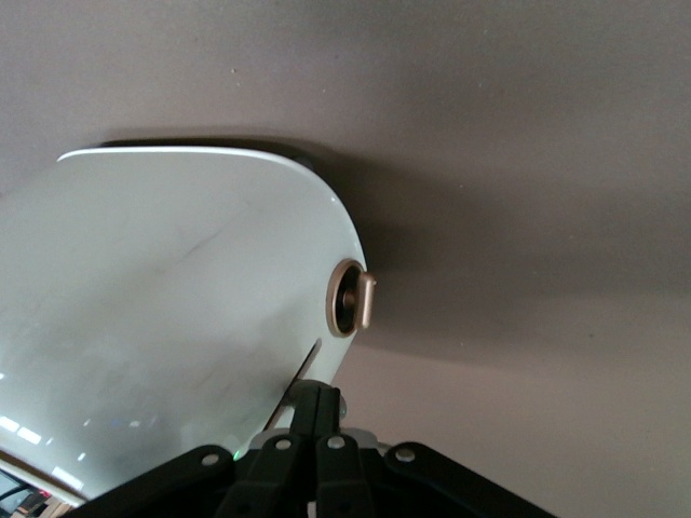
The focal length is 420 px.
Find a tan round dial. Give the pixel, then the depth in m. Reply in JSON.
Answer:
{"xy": [352, 299], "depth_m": 0.200}

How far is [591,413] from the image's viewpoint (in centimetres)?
25.5

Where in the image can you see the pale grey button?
(342, 407)

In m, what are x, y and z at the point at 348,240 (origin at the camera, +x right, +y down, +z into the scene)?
(-0.001, -0.010, 0.202)

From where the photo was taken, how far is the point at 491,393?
28.0 centimetres

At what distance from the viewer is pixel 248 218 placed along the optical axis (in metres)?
0.17

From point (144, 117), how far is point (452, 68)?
178mm

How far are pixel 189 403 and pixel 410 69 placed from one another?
147 mm

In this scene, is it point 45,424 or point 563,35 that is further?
point 563,35

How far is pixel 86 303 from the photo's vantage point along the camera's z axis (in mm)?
134

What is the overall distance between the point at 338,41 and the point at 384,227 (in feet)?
0.30

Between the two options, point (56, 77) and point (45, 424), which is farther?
point (56, 77)

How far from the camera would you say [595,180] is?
166 mm

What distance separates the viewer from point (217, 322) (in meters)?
0.14

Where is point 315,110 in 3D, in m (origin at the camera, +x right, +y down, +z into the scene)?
(-0.016, -0.070, 0.194)

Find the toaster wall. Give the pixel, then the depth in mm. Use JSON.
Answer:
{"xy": [162, 324], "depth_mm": 133}

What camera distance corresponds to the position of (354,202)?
22.0cm

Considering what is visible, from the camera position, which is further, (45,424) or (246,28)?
(246,28)

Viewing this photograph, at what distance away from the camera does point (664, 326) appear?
19.6cm

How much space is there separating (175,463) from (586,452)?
0.934ft
